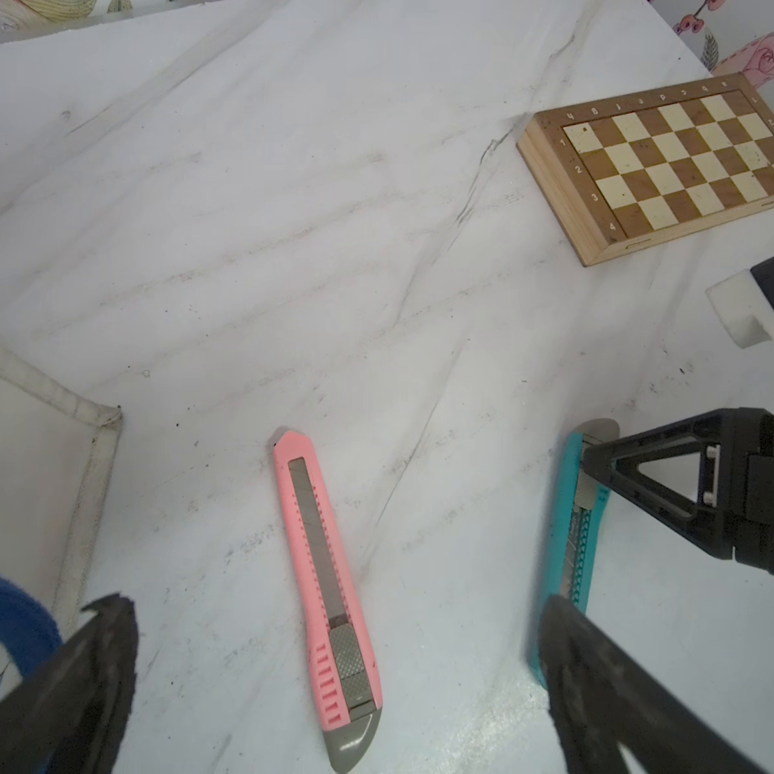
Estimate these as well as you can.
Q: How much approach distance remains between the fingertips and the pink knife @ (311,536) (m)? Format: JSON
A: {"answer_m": 0.118}
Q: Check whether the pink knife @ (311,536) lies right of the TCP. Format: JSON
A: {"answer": false}
